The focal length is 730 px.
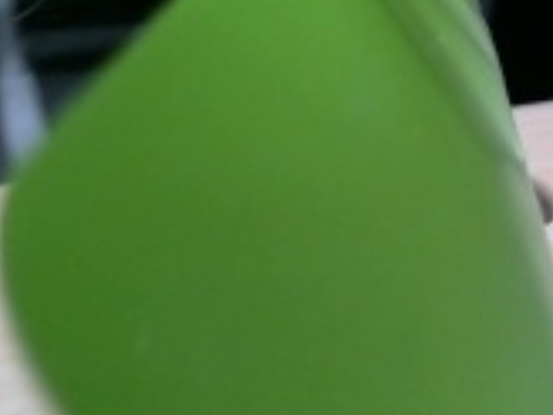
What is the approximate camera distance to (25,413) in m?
0.273

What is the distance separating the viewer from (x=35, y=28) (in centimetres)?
183.1

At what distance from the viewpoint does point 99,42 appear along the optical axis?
1815mm

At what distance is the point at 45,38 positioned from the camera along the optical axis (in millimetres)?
1798

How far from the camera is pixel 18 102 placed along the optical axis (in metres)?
1.511
